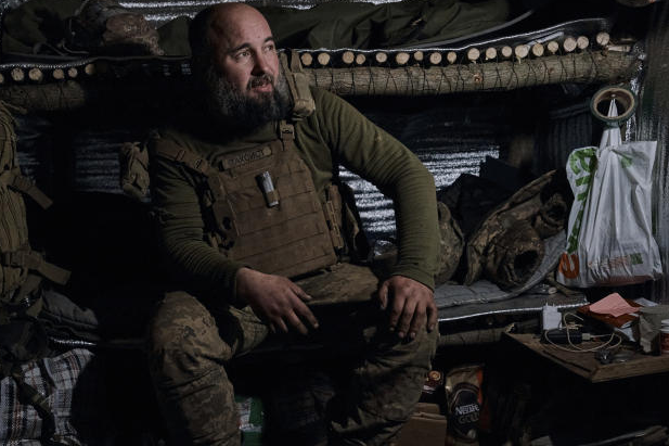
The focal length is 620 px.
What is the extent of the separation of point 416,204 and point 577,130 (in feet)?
5.78

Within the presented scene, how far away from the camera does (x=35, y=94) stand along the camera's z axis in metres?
3.13

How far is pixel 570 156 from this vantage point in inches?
137

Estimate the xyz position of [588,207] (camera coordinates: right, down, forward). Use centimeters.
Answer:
(130, -7, 340)

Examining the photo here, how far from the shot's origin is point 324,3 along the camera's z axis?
12.4 ft

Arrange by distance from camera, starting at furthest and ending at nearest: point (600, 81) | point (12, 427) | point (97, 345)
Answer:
point (600, 81) > point (97, 345) > point (12, 427)

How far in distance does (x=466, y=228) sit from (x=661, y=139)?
3.44 ft

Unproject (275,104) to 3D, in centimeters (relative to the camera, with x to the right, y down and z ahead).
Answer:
(-27, -53, 280)

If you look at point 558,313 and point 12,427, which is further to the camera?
point 558,313

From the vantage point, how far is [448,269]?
3.41m

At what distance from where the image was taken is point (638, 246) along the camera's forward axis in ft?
10.8

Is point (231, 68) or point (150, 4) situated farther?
point (150, 4)

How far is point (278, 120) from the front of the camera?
2.86 metres

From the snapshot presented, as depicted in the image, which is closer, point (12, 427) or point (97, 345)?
point (12, 427)

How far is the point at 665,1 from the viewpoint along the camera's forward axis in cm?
333

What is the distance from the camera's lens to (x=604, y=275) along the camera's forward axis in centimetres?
337

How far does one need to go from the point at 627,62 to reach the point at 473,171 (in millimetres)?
1289

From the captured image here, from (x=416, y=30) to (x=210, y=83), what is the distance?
51.5 inches

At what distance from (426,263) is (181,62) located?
1.68m

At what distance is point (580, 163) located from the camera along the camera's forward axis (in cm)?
347

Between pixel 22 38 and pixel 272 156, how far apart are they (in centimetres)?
187

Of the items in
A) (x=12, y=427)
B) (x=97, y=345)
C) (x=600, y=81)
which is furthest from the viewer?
(x=600, y=81)

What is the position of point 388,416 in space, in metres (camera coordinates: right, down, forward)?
(0.21, 0.78, 2.49)
